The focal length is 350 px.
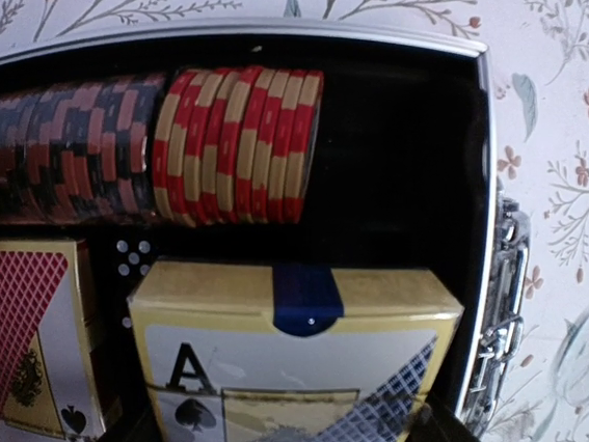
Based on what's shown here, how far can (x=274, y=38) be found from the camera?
0.079 meters

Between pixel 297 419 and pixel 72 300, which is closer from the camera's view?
pixel 297 419

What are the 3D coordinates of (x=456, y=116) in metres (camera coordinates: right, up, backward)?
(0.043, 0.028, -0.085)

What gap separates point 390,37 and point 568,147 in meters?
0.110

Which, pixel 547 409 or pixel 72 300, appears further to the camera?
pixel 547 409

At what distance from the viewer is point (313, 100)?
7.2 cm

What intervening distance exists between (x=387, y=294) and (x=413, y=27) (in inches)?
3.91

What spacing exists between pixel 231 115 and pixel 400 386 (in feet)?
0.217

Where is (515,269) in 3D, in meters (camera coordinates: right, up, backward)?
(0.087, -0.019, -0.120)

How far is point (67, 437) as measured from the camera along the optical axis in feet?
0.299

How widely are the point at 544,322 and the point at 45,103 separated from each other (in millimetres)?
207

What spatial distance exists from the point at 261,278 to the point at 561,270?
5.79 inches

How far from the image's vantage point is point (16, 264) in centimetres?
8.5

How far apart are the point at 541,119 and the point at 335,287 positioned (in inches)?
4.89

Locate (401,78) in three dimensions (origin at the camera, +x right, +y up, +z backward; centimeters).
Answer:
(2.9, 3.9, -8.8)

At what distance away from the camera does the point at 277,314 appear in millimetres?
60

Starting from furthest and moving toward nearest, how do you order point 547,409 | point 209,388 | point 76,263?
point 547,409 > point 76,263 > point 209,388

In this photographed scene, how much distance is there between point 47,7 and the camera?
0.096m

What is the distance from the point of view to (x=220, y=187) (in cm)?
7.2

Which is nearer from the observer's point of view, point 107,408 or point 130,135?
point 130,135

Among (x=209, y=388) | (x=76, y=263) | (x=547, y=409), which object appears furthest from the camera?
(x=547, y=409)

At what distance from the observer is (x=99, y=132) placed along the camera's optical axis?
6.6 cm

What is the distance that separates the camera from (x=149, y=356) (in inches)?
2.42
